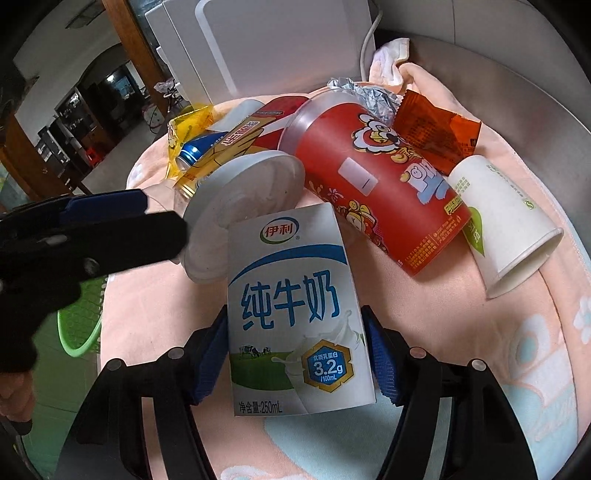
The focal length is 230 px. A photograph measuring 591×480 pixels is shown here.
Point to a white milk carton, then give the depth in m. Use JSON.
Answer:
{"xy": [291, 295], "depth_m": 0.104}

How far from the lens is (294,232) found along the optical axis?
120mm

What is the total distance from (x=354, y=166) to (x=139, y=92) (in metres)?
5.809

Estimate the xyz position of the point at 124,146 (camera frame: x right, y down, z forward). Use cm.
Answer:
(-323.3, -200.5, 306.6)

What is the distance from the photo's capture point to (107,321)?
176 mm

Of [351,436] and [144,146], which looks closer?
[351,436]

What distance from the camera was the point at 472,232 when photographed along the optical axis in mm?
109

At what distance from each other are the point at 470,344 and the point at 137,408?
0.577ft

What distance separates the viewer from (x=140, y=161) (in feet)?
0.966

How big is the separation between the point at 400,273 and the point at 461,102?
0.849 feet

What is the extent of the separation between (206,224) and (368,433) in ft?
0.472

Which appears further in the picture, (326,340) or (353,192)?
(353,192)

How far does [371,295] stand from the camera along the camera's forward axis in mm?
138

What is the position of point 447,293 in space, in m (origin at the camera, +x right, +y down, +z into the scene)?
(0.101, 0.028, 0.124)

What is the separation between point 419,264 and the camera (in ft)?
0.350

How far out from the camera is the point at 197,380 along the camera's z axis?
0.215 feet

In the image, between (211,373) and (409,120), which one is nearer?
(211,373)

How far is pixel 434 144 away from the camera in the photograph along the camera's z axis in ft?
0.456
